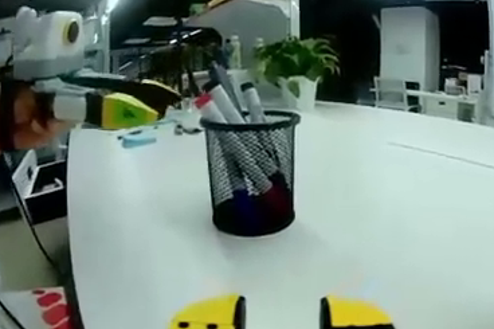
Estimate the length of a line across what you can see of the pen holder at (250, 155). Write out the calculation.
True size: about 7.4 cm
Edges: (209, 179), (293, 170)
Size in the image = sqrt((293 - 209)^2 + (179 - 170)^2) = 84 px
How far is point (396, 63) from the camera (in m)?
5.566
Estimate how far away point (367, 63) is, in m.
5.632
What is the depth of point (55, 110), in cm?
18.3
